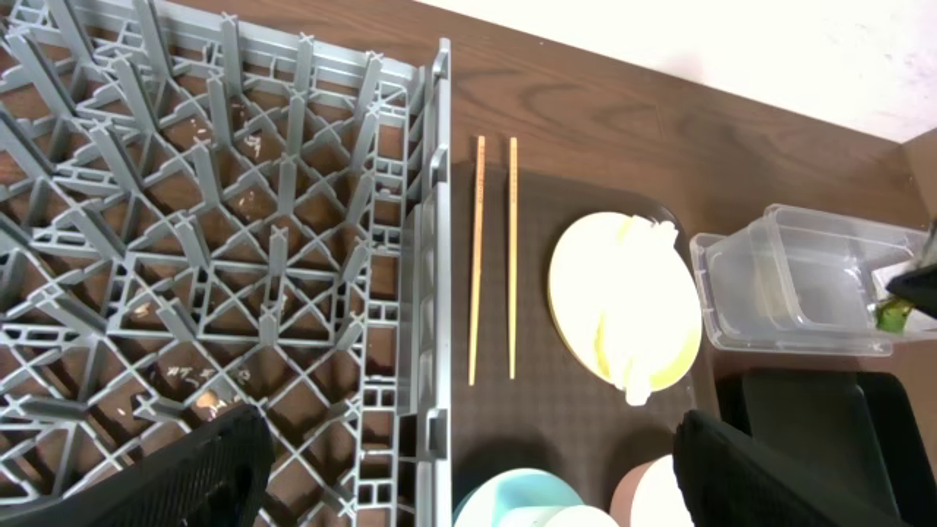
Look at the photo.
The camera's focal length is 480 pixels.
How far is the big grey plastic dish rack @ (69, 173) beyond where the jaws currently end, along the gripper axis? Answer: Approximately 25.7cm.
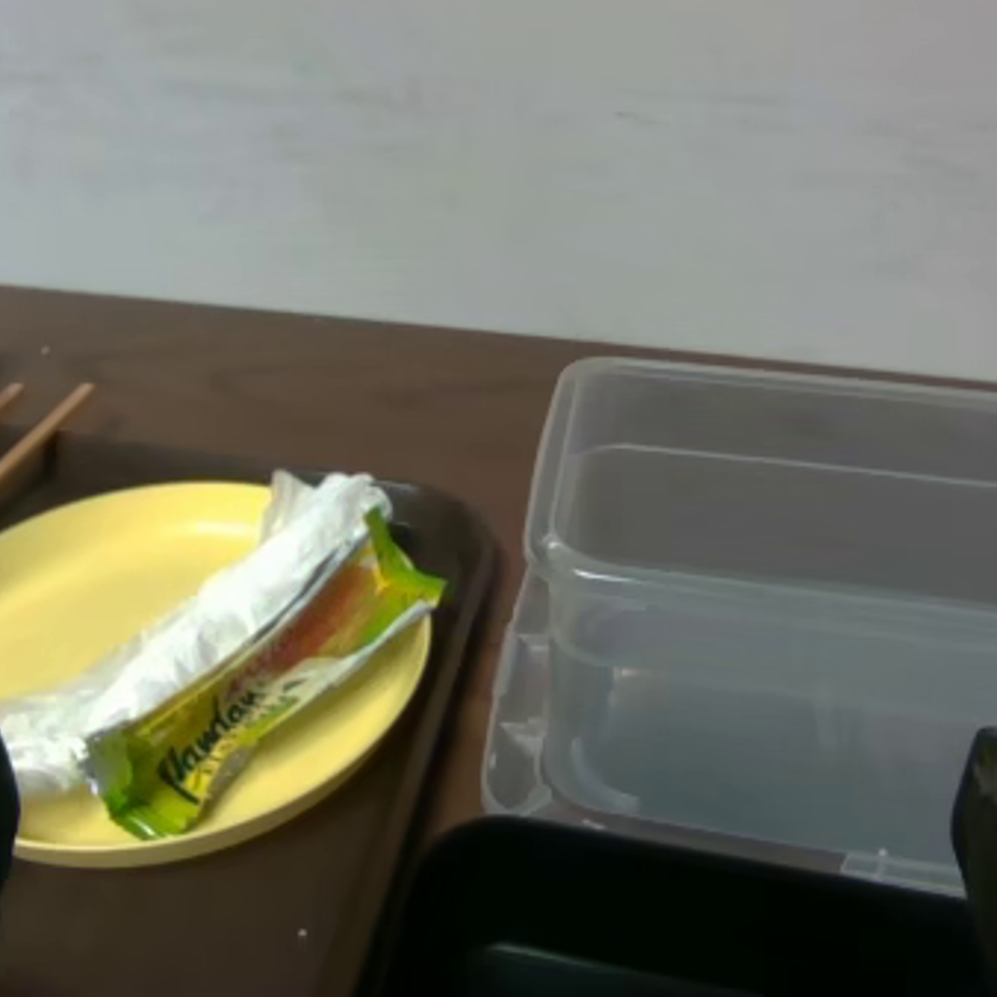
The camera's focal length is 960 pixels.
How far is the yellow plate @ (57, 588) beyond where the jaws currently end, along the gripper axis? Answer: Approximately 24.5cm.
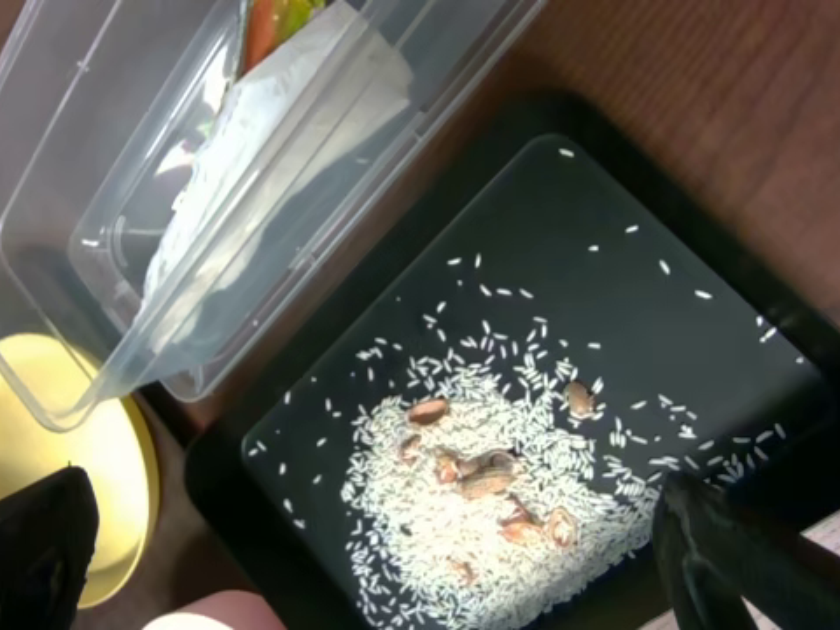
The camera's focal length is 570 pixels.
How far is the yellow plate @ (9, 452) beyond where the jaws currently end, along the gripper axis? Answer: Approximately 25.7cm.
